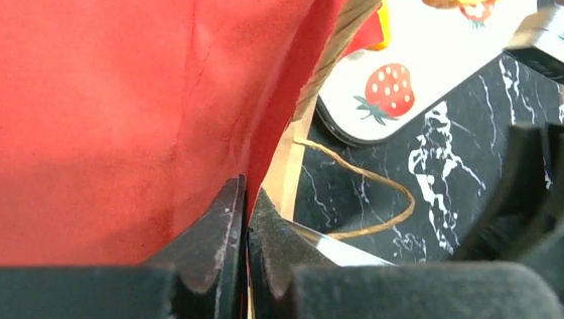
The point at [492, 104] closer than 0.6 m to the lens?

Yep

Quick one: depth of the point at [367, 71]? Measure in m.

About 0.363 m

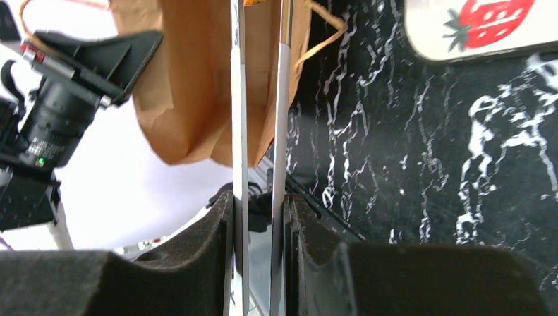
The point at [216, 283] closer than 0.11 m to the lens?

Yep

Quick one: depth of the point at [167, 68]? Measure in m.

About 0.359 m

